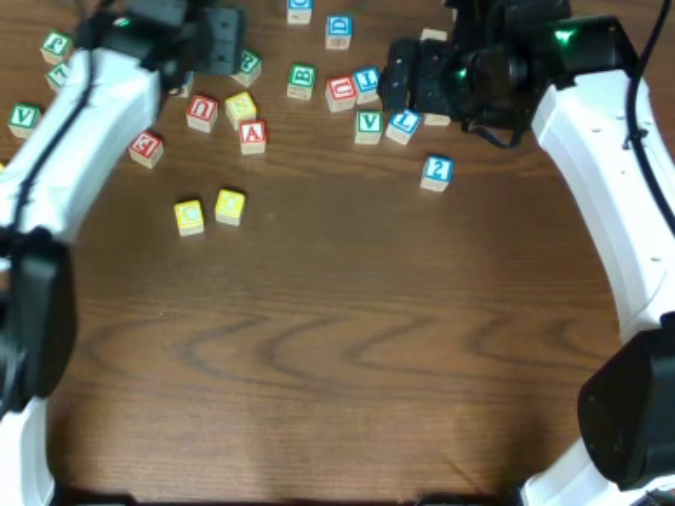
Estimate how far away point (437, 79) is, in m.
0.712
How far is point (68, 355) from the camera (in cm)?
54.8
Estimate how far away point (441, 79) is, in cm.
71.3
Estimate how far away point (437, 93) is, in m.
0.713
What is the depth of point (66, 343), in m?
0.534
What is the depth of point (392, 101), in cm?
73.3
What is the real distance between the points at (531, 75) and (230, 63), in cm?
31.9
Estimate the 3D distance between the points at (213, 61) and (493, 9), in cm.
27.7
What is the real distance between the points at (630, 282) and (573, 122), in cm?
11.0
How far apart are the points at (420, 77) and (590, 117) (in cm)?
21.7
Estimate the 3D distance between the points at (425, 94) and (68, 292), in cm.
37.9
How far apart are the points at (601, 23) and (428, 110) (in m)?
0.186
